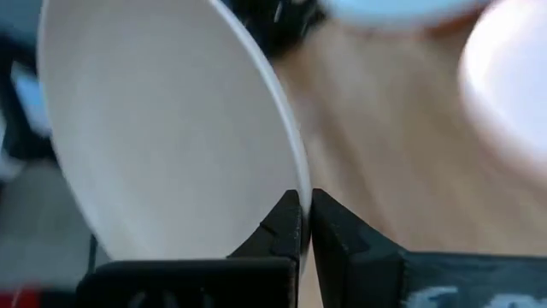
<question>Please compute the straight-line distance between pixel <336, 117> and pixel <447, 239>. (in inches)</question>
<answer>8.4</answer>
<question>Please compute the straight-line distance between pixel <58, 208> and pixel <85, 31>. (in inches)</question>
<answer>111.5</answer>
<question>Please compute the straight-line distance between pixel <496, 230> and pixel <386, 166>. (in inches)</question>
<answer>5.1</answer>
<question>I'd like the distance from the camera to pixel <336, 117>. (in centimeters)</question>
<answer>42.0</answer>
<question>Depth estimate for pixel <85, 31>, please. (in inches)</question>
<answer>6.3</answer>
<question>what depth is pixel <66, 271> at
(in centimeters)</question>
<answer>197.6</answer>
